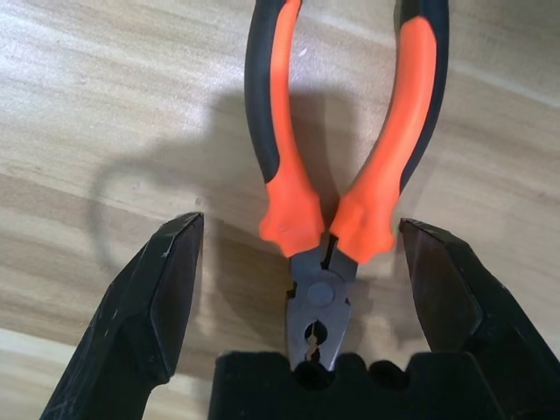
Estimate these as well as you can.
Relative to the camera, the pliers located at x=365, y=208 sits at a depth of 11.0cm.
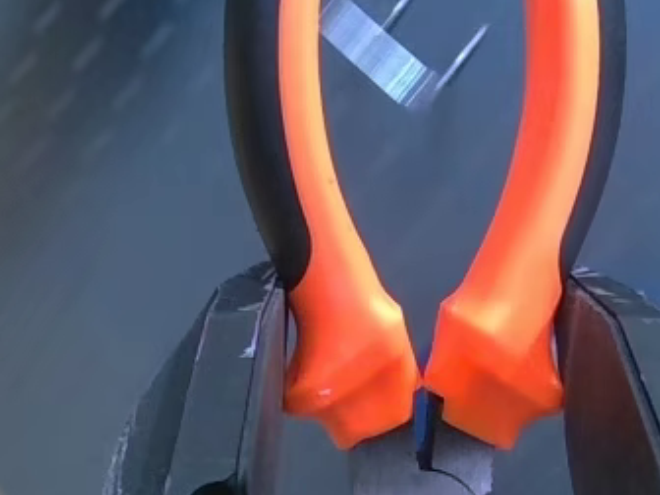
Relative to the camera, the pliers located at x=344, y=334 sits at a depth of 10.9cm.
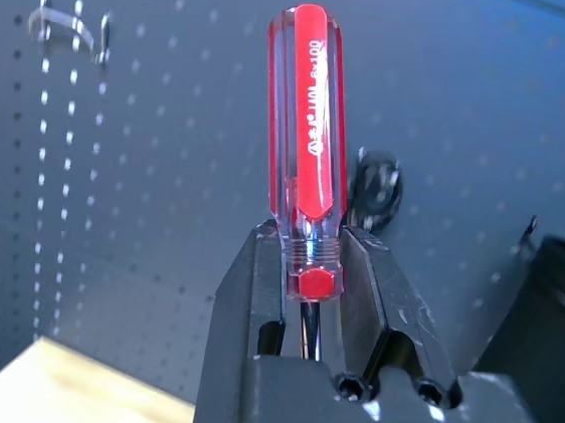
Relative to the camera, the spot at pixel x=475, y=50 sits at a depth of 22.7cm.
